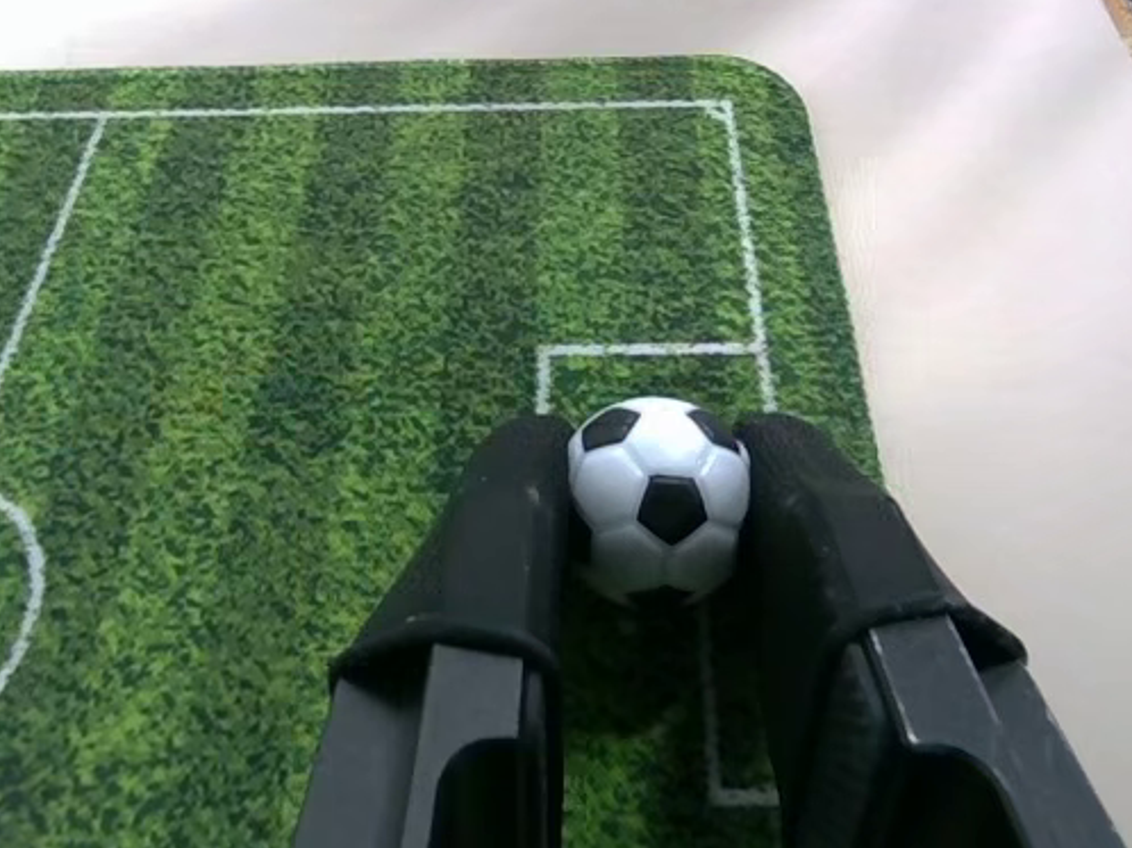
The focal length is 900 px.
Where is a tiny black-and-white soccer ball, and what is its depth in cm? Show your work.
Location: (660, 499)
Edges: (656, 398), (663, 588)
Size in pixels = √((663 - 656)² + (588 - 398)²) = 190 px
Real size ≈ 1.9 cm
Distance = focal length × real size / size in pixels = 900 × 1.9 / 190 = 9.0 cm
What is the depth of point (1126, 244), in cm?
13.3
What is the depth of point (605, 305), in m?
0.130
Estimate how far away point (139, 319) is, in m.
0.135
